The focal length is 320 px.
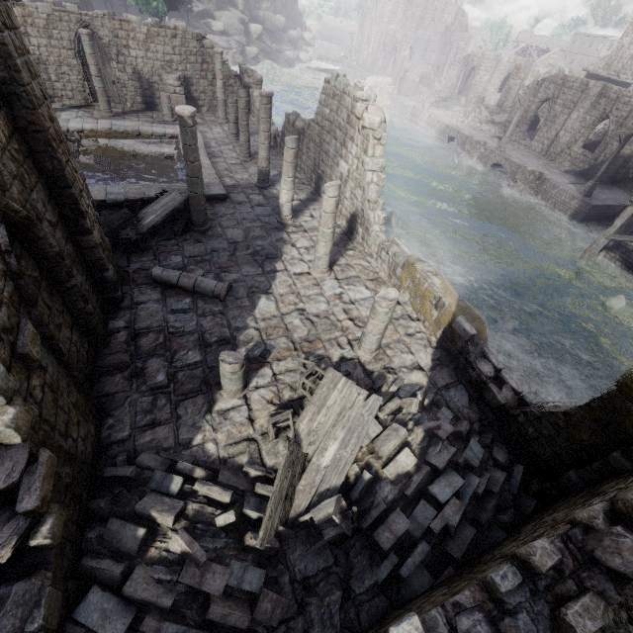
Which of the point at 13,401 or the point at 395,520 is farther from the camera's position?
the point at 395,520

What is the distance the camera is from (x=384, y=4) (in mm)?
56688

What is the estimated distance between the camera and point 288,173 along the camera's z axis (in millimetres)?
11992

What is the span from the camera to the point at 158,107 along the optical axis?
72.6ft

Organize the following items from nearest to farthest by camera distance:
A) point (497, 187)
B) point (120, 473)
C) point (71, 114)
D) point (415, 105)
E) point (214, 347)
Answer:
point (120, 473)
point (214, 347)
point (71, 114)
point (497, 187)
point (415, 105)

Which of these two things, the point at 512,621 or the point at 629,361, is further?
the point at 629,361

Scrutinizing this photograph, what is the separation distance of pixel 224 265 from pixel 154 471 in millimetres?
6909

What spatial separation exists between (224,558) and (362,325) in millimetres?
6734

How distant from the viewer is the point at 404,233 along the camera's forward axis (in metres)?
21.6

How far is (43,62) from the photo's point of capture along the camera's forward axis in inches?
737

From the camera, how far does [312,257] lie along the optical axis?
12133 mm

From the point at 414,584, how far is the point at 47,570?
5.53m

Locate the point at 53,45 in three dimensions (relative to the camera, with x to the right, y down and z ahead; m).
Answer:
(-15.26, -15.78, 18.39)

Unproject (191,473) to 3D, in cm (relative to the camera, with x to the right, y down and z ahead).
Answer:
(-240, 300, 607)

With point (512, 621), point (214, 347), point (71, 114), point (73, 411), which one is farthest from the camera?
point (71, 114)

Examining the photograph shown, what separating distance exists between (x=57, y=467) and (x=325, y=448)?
14.7 ft

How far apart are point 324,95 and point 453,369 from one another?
12.4m

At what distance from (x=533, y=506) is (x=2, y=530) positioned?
8.79 m

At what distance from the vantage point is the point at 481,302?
1711 cm

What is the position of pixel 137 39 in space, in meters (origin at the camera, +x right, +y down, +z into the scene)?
(-11.03, -17.15, 19.56)

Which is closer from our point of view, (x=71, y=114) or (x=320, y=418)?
(x=320, y=418)

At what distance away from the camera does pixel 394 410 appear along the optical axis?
25.3ft

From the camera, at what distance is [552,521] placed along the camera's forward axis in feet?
16.3
